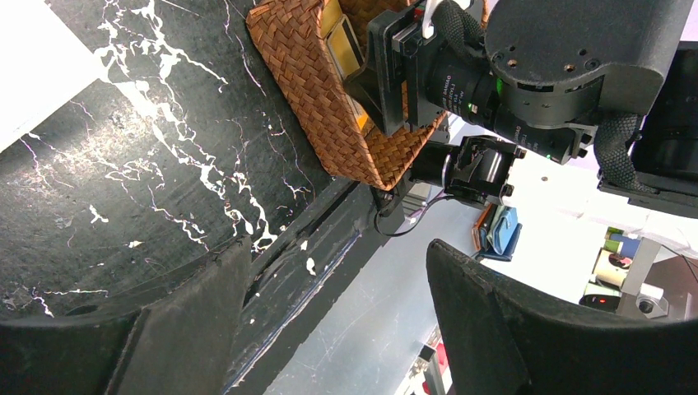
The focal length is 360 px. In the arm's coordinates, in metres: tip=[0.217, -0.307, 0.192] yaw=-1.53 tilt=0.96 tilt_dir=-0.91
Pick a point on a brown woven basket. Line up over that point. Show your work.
Brown woven basket: pixel (362, 155)
Going straight down, the gripper lands at: (154, 166)
Error right in the picture ≈ 0.152 m
Error up in the picture ≈ -0.010 m (as if seen from straight overhead; perspective puts the point's pixel above the landing spot)
Picture right, in the arm's axes = (cos(yaw), sin(yaw)) = (cos(-1.53), sin(-1.53)) = (0.041, -0.999)
Picture up, in the arm's axes = (-sin(yaw), cos(yaw)) = (0.999, 0.041)
Move = error right * picture right + error up * picture up = 0.152 * (0.041, -0.999) + (-0.010) * (0.999, 0.041) = (-0.004, -0.152) m
Target = tip + move = (0.217, -0.307) + (-0.004, -0.152) = (0.213, -0.459) m
Length of the move = sqrt((-0.004)^2 + (-0.152)^2) = 0.152 m
Lined up before the move (within 0.02 m)? 0.152 >= 0.02, so no
